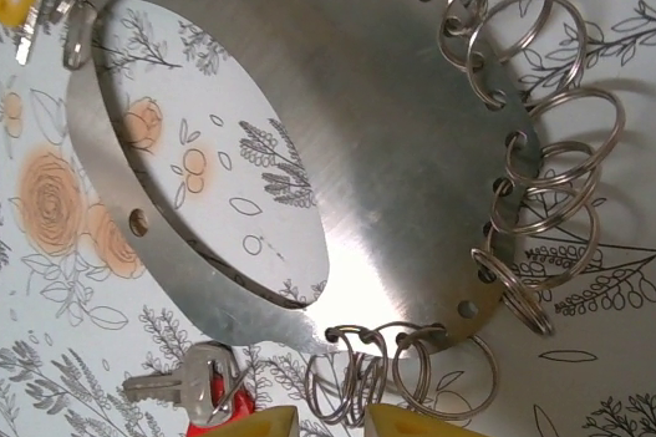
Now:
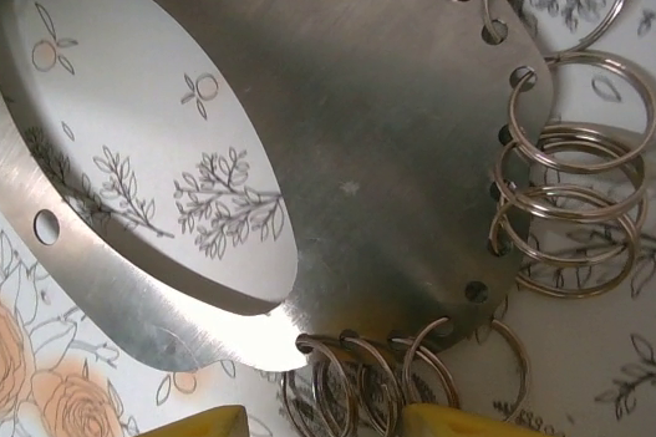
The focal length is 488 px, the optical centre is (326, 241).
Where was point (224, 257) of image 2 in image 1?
[218, 72]
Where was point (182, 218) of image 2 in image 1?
[186, 49]
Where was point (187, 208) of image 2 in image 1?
[189, 40]
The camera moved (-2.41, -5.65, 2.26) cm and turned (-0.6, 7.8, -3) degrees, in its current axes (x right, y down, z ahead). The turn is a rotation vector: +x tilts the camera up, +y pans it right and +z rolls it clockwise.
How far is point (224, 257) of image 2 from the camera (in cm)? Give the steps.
Same point in image 1: (218, 72)
Lens distortion: small
Corrected for the turn = (218, 72) rotated by (0.6, -7.8, 3) degrees = (155, 52)
Disparity in y = 52 − 257 = -205 px
Pixels from centre = 52 − 241 = -189 px
Depth = (focal length × move down − pixels from centre × move ahead) ÷ disparity = (488 × (-5.65) − (-189) × 2.26) ÷ (-205) = (-2757.2 − (-427.14)) ÷ (-205) = -2330.06 ÷ (-205) = 11.4 cm
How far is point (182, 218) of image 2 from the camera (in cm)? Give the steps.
Same point in image 1: (186, 49)
Lens distortion: small
Corrected for the turn = (186, 49) rotated by (0.6, -7.8, 3) degrees = (121, 24)
Disparity in y = 24 − 218 = -194 px
Pixels from centre = 24 − 241 = -217 px
Depth = (focal length × move down − pixels from centre × move ahead) ÷ disparity = (488 × (-5.65) − (-217) × 2.26) ÷ (-194) = (-2757.2 − (-490.42)) ÷ (-194) = -2266.78 ÷ (-194) = 11.7 cm
